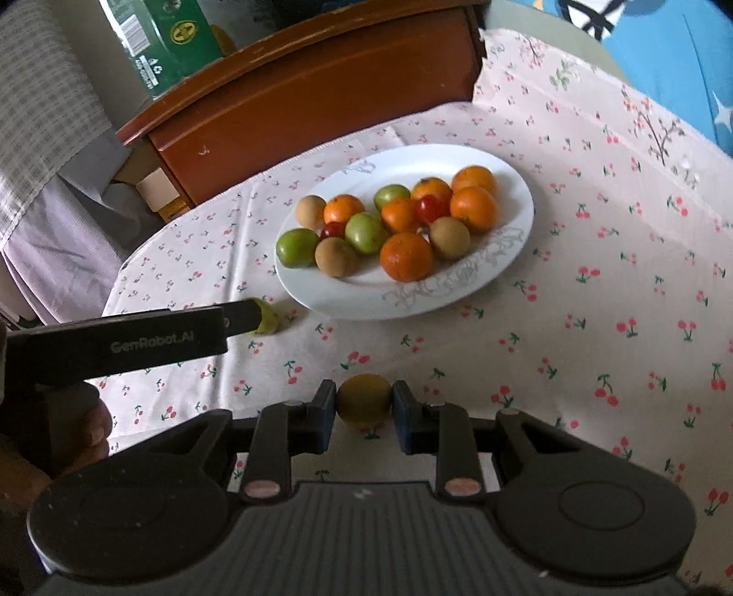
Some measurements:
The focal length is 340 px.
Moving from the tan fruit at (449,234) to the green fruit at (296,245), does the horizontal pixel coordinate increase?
no
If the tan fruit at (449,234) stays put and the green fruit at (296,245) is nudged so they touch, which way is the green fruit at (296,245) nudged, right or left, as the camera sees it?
right
